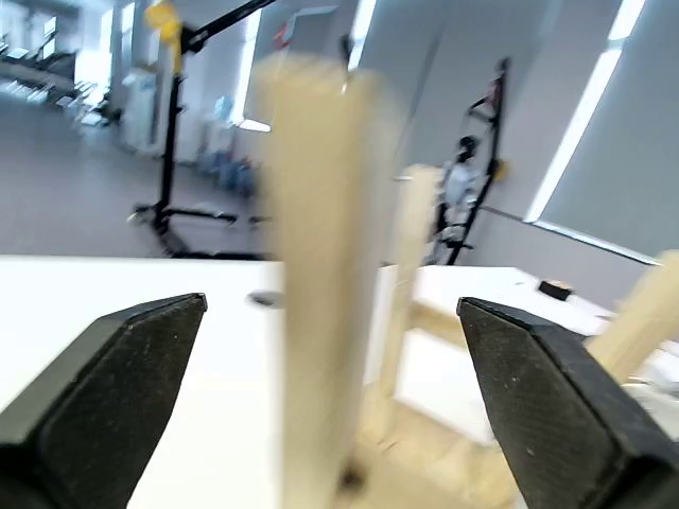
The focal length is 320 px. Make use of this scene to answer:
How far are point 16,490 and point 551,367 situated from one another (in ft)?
0.28

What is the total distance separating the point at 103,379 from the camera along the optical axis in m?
0.06

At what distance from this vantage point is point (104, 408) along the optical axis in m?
0.06

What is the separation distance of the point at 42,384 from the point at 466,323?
3.84 inches

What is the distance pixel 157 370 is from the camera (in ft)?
0.25

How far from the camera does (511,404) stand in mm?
70

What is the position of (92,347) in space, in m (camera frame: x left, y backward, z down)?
(0.046, -0.060, 0.013)

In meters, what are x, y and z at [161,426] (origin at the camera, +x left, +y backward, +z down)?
(0.042, -0.077, 0.035)

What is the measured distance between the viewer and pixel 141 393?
6.9cm

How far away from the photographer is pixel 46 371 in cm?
5.5

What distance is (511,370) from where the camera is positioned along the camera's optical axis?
0.07 meters

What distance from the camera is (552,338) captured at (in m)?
0.07

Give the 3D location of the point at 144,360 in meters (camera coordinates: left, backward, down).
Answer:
(0.042, -0.070, 0.018)

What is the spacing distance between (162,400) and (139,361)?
1.5 cm

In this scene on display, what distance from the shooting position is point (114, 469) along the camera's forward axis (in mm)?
61
